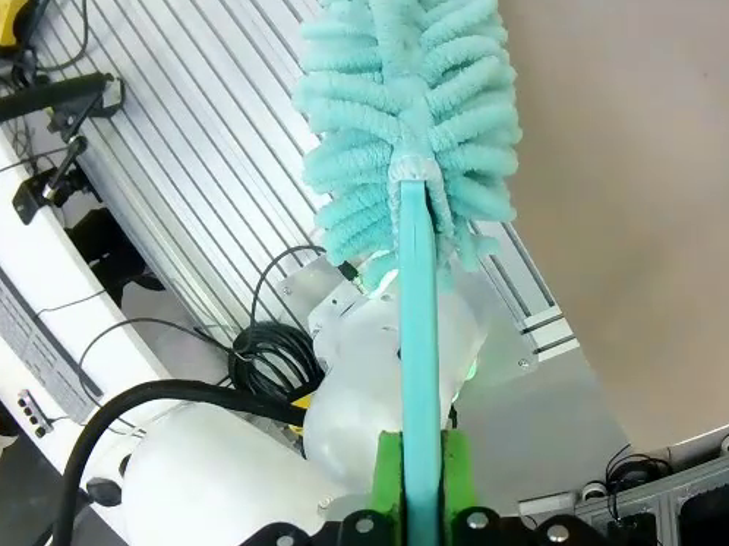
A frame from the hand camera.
Question: depth from camera for the surface at (614, 126)
I need it in inches.
Answer: Approx. 12.9 inches

Question: depth check: the surface at (109, 540) vs the surface at (252, 59), which is farther
Answer: The surface at (109, 540)

Question: Does the camera see the surface at (271, 514) at a greater distance than the surface at (498, 435)? Reply YES or NO.
Answer: NO

Question: Let me check the distance from the surface at (252, 59) to the surface at (340, 174). I need it in inches.
Answer: Approx. 18.5 inches

